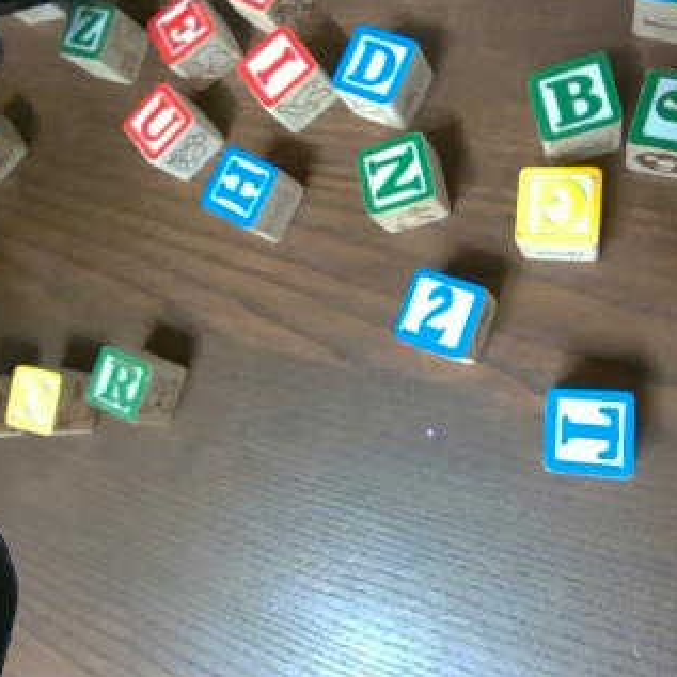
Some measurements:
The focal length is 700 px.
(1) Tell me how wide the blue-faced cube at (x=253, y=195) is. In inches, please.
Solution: Something like 1.6 in.
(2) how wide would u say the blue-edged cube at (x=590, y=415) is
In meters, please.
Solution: 0.030 m or so.
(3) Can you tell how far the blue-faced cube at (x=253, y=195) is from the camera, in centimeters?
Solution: It's about 30.6 cm away.
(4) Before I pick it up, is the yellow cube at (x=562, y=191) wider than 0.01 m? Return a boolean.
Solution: True
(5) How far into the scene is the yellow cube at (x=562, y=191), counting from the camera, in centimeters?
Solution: The camera is 25.9 cm from the yellow cube at (x=562, y=191).
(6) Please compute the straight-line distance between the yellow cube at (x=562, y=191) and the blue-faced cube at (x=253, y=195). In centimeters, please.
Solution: My estimate is 13.1 cm.
